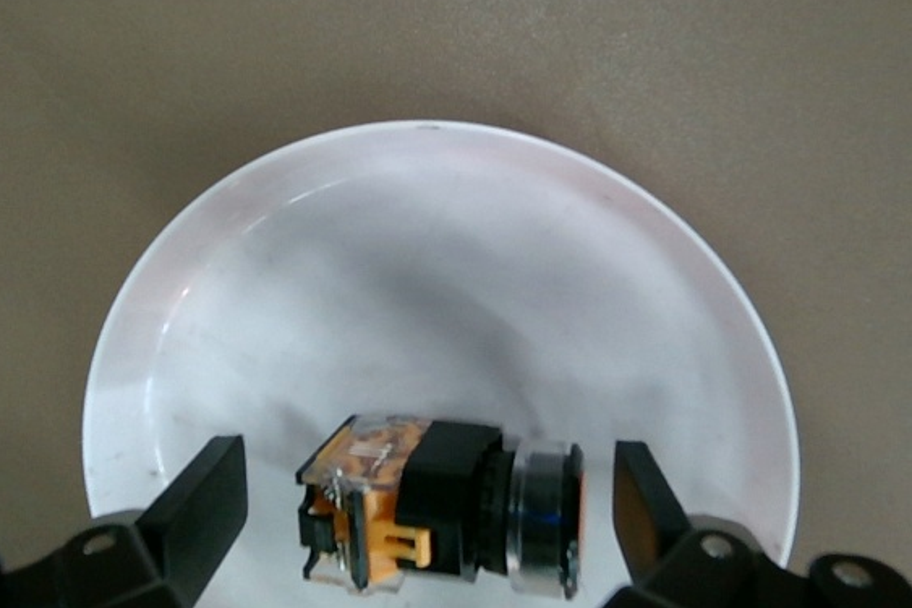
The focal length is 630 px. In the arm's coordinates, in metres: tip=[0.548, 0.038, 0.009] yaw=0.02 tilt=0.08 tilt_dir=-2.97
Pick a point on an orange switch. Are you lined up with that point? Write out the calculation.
Orange switch: pixel (441, 505)
Where the gripper would land: (435, 456)
Error right in the image ≈ 0.004 m
Error up in the image ≈ 0.000 m
Image right, in the arm's axes = (cos(yaw), sin(yaw)) = (cos(0.02), sin(0.02)) = (1.000, 0.020)
Image up, in the arm's axes = (-sin(yaw), cos(yaw)) = (-0.020, 1.000)
Move = error right * image right + error up * image up = 0.004 * (1.000, 0.020) + 0.000 * (-0.020, 1.000) = (0.004, 0.000) m
Target = tip + move = (0.548, 0.038) + (0.004, 0.000) = (0.552, 0.038) m
Length of the move = sqrt(0.004^2 + 0.000^2) = 0.004 m
Lined up (within 0.02 m)? 0.004 < 0.02, so yes
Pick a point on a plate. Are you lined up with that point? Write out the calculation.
Plate: pixel (441, 276)
Where the gripper would land: (435, 456)
Error right in the image ≈ 0.001 m
Error up in the image ≈ 0.045 m
Image right, in the arm's axes = (cos(yaw), sin(yaw)) = (cos(0.02), sin(0.02)) = (1.000, 0.020)
Image up, in the arm's axes = (-sin(yaw), cos(yaw)) = (-0.020, 1.000)
Move = error right * image right + error up * image up = 0.001 * (1.000, 0.020) + 0.045 * (-0.020, 1.000) = (0.000, 0.045) m
Target = tip + move = (0.548, 0.038) + (0.000, 0.045) = (0.548, 0.083) m
Length of the move = sqrt(0.000^2 + 0.045^2) = 0.045 m
Lined up (within 0.02 m)? 0.045 >= 0.02, so no
